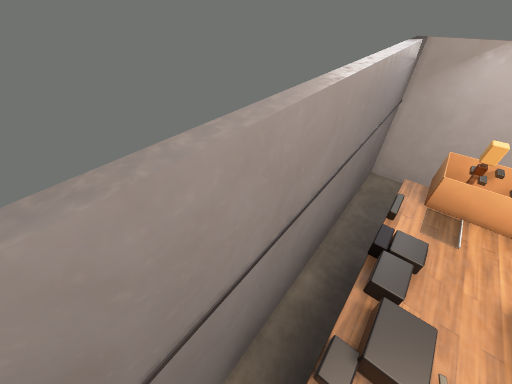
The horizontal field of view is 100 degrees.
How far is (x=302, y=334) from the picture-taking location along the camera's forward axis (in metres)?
1.678

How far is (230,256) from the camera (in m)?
0.763

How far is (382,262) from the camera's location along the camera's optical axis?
3.872 ft

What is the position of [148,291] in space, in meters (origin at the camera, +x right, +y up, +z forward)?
(-0.251, -0.232, 0.506)

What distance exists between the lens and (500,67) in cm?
203.1

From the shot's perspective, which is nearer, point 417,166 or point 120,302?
point 120,302

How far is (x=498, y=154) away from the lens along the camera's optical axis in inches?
51.57

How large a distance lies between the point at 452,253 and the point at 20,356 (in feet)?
6.306

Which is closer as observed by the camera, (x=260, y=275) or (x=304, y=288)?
(x=260, y=275)

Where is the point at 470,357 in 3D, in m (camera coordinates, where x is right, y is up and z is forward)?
(0.956, -0.738, 0.966)

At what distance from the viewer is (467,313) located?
1105 millimetres

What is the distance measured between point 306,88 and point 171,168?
24.35 inches

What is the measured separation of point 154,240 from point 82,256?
12.5cm

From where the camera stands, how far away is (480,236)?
147.6cm

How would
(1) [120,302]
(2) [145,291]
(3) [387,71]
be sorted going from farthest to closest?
(3) [387,71], (2) [145,291], (1) [120,302]

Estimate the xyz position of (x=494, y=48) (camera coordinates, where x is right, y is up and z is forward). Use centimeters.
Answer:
(219.9, 132.3, 199.7)

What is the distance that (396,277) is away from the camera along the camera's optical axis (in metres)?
1.115

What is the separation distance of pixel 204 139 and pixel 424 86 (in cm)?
299.5

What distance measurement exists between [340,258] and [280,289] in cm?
85.4

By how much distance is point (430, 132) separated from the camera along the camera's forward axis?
2613 mm

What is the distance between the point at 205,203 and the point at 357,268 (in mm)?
2047

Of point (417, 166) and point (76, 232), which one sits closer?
point (76, 232)

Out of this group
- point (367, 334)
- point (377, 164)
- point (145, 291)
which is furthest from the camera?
point (377, 164)
